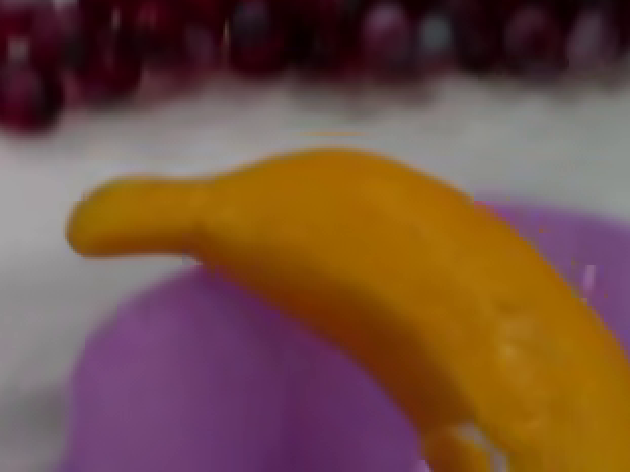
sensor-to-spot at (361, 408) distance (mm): 270
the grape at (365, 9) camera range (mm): 364
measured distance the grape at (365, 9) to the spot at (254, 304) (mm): 137
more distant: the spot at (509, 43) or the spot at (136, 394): spot at (509, 43)
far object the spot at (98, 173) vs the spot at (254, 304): spot at (98, 173)
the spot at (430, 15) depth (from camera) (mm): 374
